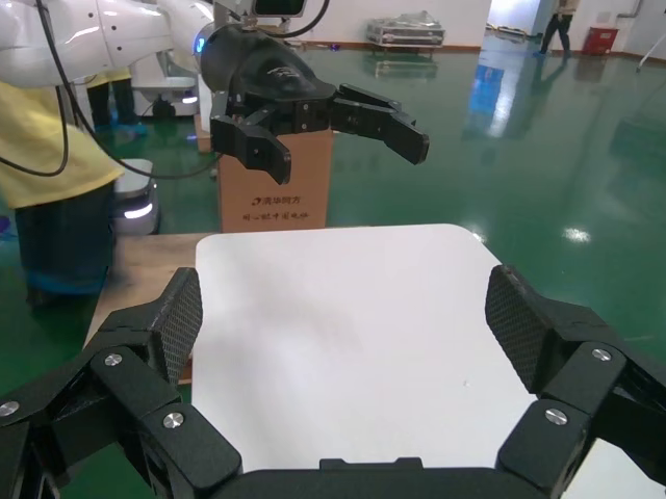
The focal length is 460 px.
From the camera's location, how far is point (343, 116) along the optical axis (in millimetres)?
356

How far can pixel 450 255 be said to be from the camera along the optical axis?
2.919 ft

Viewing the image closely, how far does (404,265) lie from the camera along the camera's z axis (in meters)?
0.86

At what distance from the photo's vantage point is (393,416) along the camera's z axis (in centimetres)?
58.1

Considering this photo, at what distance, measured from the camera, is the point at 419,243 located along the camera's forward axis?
918mm

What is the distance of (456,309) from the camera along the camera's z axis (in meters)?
0.76

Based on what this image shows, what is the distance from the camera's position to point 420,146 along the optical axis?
0.33 meters

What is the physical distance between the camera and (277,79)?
350 mm

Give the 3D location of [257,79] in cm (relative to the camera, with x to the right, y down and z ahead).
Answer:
(-5.9, -13.3, 35.4)

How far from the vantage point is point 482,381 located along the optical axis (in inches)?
24.94
